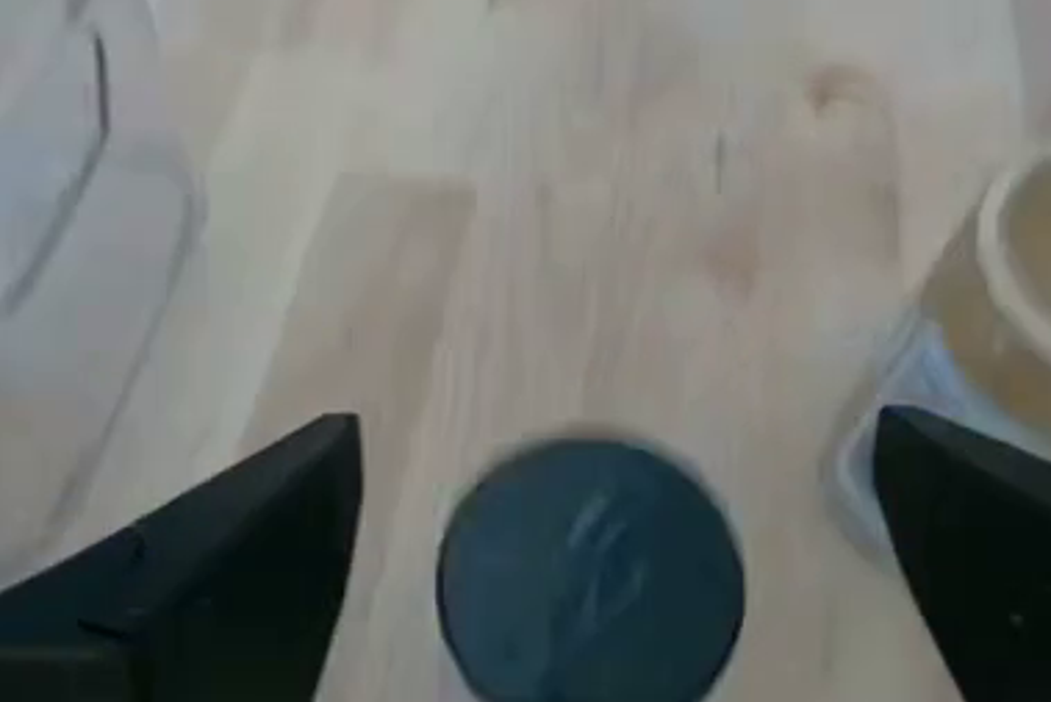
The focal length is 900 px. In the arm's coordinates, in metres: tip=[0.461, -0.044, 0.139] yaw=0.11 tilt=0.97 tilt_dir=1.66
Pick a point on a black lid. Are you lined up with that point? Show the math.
Black lid: pixel (592, 586)
Going straight down, the gripper lands at: (594, 523)
Offset right in the picture ~ 0.000 m
Offset up in the picture ~ -0.009 m
Picture right, in the arm's axes = (cos(yaw), sin(yaw)) = (cos(0.11), sin(0.11)) = (0.994, 0.110)
Picture up, in the arm's axes = (-sin(yaw), cos(yaw)) = (-0.110, 0.994)
Move = offset right * picture right + offset up * picture up = 0.000 * (0.994, 0.110) + (-0.009) * (-0.110, 0.994) = (0.001, -0.009) m
Goal = tip + move = (0.461, -0.044) + (0.001, -0.009) = (0.462, -0.053) m
Distance to move = sqrt(0.001**2 + (-0.009)**2) = 0.009 m
Lined up (within 0.02 m)? 0.009 < 0.02, so yes
